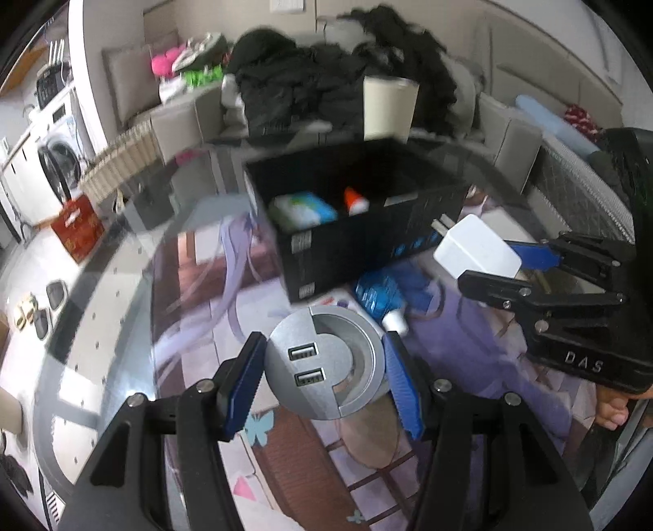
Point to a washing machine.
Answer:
[56, 163]

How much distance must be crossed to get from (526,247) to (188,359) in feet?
0.882

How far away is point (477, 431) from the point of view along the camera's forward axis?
0.189 feet

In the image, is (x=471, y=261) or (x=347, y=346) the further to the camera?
(x=471, y=261)

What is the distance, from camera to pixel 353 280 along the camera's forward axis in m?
0.207

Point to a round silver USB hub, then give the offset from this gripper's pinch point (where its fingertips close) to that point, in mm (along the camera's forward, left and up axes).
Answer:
[326,361], offset (-18, -1, -7)

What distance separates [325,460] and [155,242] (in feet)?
0.956

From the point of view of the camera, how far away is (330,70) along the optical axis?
70.7cm

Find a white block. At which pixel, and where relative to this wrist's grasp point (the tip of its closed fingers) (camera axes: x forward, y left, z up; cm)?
(475, 246), offset (1.6, -10.2, 5.2)

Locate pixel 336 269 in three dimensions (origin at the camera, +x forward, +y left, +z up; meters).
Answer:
(0.188, -0.009, 0.002)

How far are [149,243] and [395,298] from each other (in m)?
0.289

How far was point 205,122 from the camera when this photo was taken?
0.645m

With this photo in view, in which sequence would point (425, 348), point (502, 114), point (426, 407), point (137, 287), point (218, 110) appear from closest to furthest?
point (426, 407) < point (425, 348) < point (137, 287) < point (502, 114) < point (218, 110)

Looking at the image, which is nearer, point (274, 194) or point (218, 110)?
point (274, 194)

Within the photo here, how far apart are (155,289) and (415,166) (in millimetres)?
298

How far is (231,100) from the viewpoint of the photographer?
2.386 ft

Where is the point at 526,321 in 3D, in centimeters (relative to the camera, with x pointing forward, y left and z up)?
(9.5, -10.2, -2.5)

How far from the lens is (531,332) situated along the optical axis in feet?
0.282

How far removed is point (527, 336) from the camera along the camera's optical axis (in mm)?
88

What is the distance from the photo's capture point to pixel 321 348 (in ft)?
0.381
